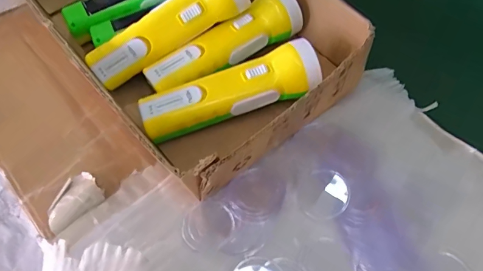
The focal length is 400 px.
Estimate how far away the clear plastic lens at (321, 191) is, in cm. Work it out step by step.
Edges: (298, 195), (350, 195)
Actual span ≈ 4.4 cm
Apparent span = 350 - 298 = 52 px
Distance from the camera = focal length * actual span / apparent span = 400 * 4.4 / 52 = 33.8 cm
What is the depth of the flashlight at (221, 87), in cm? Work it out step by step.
Edges: (143, 127), (318, 59)
Actual span ≈ 17.2 cm
Apparent span = sqrt((318 - 143)^2 + (127 - 59)^2) = 188 px
Distance from the camera = focal length * actual span / apparent span = 400 * 17.2 / 188 = 36.6 cm
